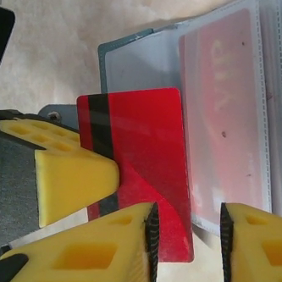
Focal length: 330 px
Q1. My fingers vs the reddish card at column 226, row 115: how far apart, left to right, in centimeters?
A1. right 1.5

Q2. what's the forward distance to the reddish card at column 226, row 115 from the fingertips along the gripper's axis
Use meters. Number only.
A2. 0.048

